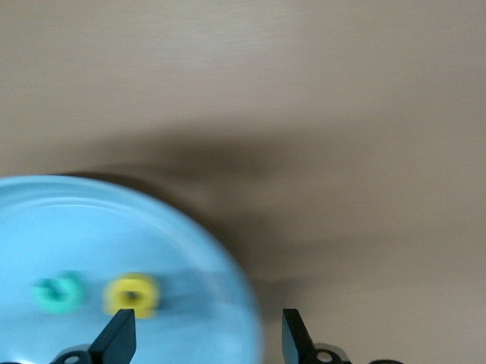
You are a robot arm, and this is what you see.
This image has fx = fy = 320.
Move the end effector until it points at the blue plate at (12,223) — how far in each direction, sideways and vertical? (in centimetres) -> 10.3cm left / 5.0cm up.
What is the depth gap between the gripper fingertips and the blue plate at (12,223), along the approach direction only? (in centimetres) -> 0.6cm.
